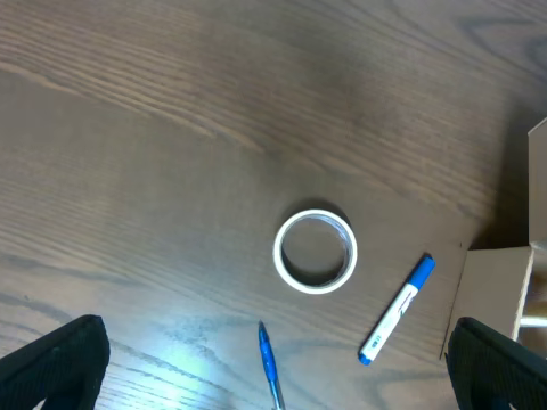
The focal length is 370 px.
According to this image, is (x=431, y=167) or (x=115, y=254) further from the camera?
(x=431, y=167)

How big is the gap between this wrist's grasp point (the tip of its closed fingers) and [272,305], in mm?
325

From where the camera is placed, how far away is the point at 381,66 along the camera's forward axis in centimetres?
46.4

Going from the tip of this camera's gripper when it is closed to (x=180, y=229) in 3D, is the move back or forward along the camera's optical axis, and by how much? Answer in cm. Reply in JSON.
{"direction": "forward", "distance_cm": 31.9}

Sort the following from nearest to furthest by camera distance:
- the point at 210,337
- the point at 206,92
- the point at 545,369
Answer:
the point at 545,369, the point at 210,337, the point at 206,92

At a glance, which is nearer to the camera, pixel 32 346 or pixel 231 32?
pixel 32 346

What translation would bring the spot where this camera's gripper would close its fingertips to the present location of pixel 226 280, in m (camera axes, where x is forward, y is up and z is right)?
(0.315, -0.050, -0.052)

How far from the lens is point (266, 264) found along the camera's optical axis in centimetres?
41.6

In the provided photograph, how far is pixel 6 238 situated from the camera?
1.301ft

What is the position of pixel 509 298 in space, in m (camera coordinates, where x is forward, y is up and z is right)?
(0.344, -0.088, 0.222)

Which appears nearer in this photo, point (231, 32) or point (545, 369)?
point (545, 369)

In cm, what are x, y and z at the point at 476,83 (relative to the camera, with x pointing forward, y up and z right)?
(47.2, 15.6, 26.2)

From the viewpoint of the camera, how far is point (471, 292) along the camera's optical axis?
40.5 cm

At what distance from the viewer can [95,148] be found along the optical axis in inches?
16.47

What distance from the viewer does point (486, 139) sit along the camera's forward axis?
1.516 ft

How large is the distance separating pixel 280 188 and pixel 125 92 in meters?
0.212

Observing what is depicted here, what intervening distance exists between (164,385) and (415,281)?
0.295 meters

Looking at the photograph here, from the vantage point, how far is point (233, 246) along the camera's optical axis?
1.365ft

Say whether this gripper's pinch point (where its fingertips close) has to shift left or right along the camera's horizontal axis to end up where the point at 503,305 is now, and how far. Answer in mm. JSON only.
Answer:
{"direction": "right", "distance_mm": 221}

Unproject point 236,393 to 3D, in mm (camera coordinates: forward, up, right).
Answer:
(394, -202, -40)

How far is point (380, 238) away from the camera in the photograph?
1.416 ft

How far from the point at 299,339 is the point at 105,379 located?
209 mm

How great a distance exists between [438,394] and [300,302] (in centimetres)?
18.7

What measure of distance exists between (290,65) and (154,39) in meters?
0.166

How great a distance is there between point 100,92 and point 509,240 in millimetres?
518

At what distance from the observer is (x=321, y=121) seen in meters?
0.446

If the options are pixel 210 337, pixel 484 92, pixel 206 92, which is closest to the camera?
pixel 210 337
